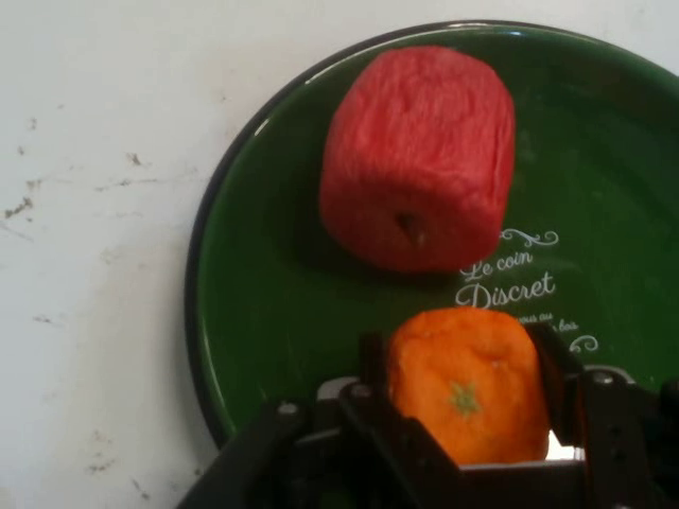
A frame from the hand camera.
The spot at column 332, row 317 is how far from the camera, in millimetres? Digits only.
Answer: 240
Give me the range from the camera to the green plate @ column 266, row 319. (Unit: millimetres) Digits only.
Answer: 233
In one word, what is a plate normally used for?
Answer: Serving
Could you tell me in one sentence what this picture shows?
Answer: A dark gripper is around an orange, mandarin-like fruit on a green plate with white lettering, with a wrinkled red fruit-like object nearby on the plate.
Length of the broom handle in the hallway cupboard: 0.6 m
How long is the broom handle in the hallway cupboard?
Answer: 0.6 m
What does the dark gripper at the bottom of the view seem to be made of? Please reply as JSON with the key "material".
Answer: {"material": "plastic"}
